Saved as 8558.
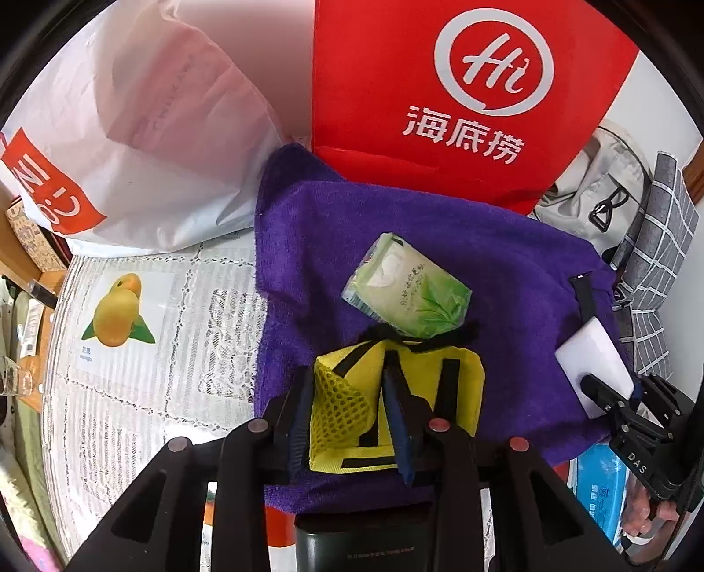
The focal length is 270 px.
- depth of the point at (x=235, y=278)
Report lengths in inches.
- 7.5 inches
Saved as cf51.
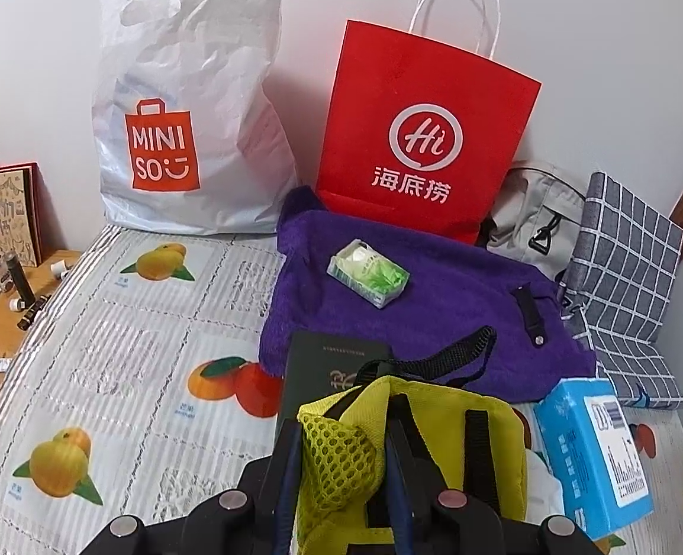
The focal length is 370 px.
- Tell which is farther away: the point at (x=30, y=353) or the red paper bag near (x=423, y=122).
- the red paper bag near (x=423, y=122)
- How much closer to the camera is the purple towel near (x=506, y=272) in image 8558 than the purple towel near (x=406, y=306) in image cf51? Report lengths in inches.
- 7.1 inches
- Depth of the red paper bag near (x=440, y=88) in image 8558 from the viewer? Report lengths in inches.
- 4.9 inches
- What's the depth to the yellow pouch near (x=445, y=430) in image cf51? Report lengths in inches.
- 5.1 inches
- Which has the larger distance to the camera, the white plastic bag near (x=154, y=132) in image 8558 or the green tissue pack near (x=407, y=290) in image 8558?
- the green tissue pack
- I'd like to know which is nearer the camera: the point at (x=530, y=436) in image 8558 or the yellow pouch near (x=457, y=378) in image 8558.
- the yellow pouch near (x=457, y=378) in image 8558
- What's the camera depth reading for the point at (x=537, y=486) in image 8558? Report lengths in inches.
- 1.8 inches
